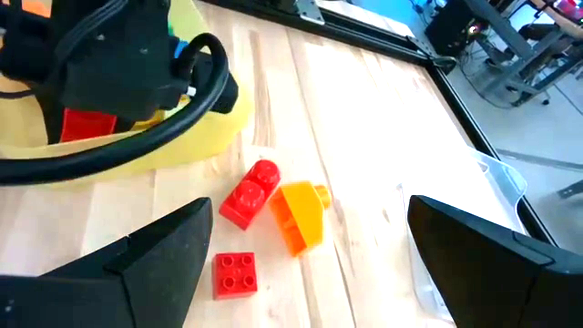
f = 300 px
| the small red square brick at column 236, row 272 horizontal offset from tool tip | left by 0.053 m |
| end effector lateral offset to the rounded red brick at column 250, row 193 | left by 0.046 m |
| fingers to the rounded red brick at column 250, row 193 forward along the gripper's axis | 0.138 m |
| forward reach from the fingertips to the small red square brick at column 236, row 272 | 0.092 m |
